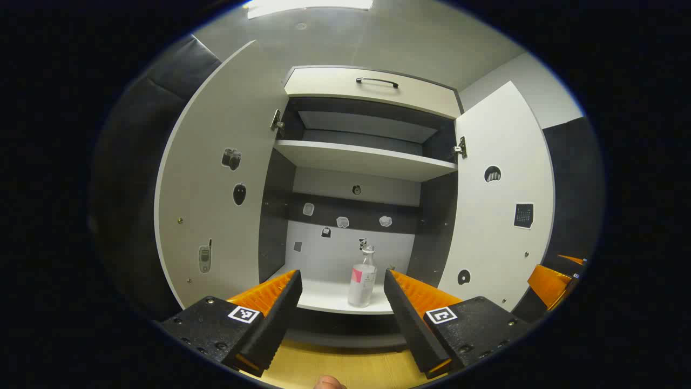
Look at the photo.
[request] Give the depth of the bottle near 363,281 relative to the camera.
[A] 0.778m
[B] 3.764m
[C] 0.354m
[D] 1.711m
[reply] [C] 0.354m
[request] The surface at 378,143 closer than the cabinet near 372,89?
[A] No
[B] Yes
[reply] [A] No
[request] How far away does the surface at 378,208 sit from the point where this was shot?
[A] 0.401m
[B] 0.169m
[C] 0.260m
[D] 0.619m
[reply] [D] 0.619m
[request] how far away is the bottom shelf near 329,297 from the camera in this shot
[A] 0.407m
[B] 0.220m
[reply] [A] 0.407m
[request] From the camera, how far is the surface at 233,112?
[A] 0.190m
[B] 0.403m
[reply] [A] 0.190m
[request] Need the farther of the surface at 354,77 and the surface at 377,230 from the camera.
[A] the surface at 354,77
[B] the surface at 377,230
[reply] [B] the surface at 377,230
